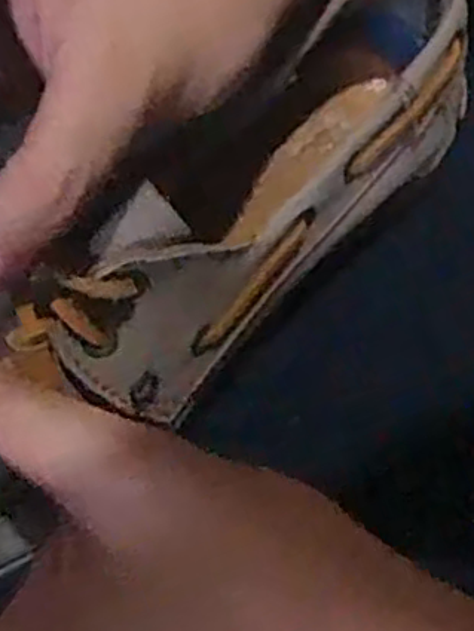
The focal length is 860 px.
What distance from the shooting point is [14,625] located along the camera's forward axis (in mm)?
159

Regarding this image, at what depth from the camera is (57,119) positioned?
20.5 centimetres

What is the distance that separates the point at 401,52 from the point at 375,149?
63mm

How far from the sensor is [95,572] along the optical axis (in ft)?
0.56

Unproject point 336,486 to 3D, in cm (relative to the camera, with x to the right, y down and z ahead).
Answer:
(3.5, 6.0, 29.1)

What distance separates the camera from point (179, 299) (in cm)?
24.9

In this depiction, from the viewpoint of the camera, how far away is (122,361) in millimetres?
244

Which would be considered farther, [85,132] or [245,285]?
[245,285]

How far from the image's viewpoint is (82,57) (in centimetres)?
20.9

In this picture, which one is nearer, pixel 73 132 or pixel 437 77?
pixel 73 132

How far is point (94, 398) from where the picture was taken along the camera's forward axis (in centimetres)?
24.3

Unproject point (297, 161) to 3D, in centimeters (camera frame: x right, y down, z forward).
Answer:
(2.2, -5.4, 31.3)

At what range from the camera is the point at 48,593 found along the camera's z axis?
0.17 meters

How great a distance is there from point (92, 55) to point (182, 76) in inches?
0.93

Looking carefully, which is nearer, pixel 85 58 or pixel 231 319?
pixel 85 58

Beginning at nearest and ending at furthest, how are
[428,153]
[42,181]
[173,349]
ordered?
[42,181] → [173,349] → [428,153]

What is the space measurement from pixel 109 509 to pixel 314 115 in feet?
0.61

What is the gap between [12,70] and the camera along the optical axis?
0.25m

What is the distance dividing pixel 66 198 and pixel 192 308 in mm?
61

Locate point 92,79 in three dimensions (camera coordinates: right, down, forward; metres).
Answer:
(-0.033, -0.053, 0.207)

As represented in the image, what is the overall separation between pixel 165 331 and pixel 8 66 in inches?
3.36

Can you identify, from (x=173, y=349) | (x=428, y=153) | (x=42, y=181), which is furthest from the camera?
(x=428, y=153)
